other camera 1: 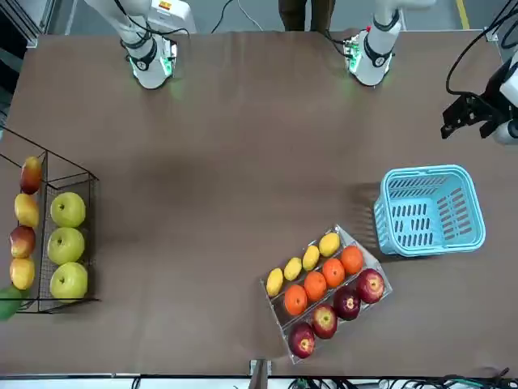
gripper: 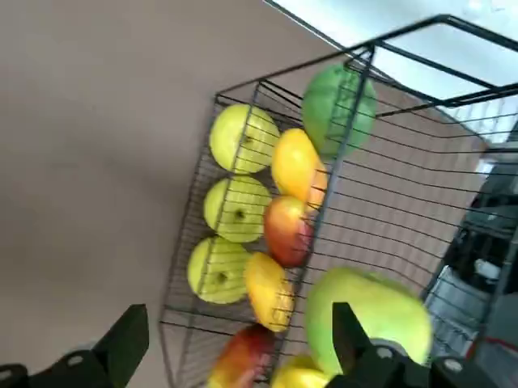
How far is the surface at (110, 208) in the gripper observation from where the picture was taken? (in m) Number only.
0.544
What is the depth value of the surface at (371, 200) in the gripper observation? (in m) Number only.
0.616
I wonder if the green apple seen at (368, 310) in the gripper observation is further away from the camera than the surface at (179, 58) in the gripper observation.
No.
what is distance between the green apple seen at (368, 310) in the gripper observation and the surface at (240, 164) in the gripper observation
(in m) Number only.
0.315
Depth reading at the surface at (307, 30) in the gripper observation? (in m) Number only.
0.558
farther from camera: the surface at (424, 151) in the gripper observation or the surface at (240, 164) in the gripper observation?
surface at (424, 151) in the gripper observation
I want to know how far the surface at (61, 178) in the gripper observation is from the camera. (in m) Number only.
0.525
